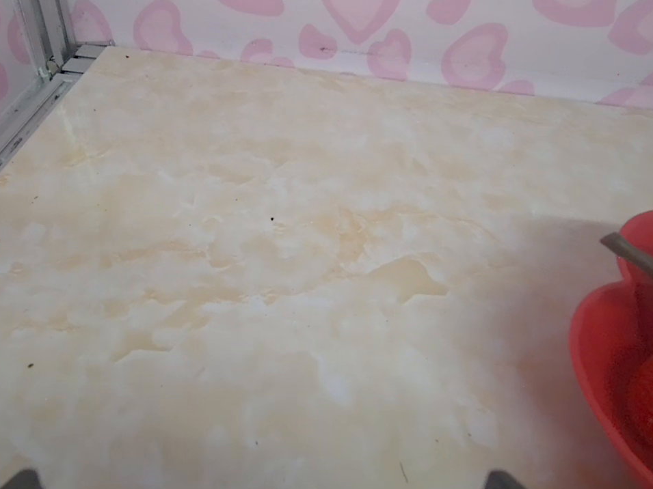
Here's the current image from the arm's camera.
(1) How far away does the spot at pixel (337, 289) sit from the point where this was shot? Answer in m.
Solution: 0.253
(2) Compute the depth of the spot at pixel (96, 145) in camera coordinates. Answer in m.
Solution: 0.305
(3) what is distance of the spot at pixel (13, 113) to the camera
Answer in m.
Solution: 0.379
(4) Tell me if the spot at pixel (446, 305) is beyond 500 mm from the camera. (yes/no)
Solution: no
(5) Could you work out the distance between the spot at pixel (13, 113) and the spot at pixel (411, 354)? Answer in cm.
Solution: 39.3
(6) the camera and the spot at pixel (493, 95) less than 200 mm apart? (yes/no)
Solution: no
